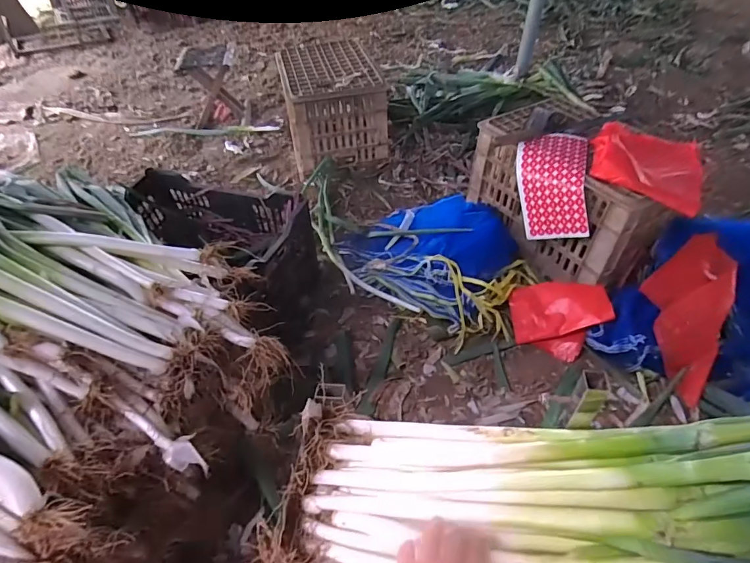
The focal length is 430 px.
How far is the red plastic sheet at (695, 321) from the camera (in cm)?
95.5
